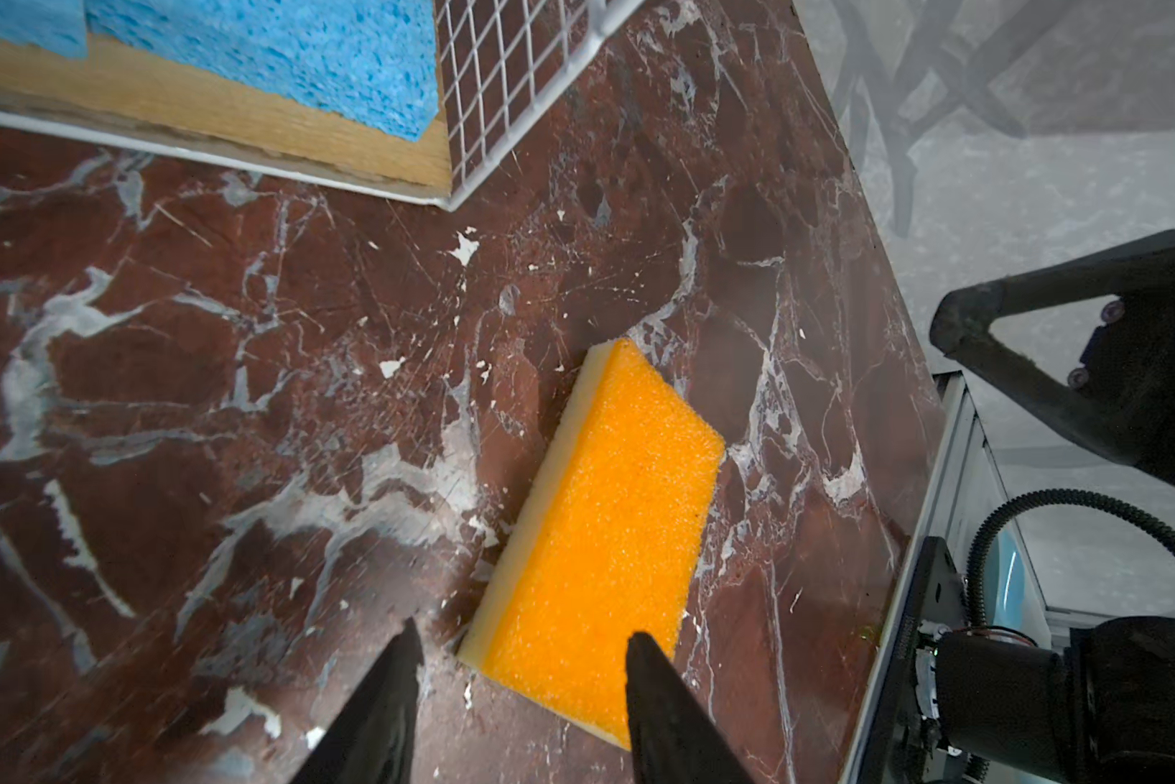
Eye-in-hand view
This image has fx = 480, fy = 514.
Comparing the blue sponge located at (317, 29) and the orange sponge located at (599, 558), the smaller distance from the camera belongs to the blue sponge.
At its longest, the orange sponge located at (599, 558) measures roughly 0.112 meters.
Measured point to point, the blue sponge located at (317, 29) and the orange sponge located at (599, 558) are 0.161 meters apart.
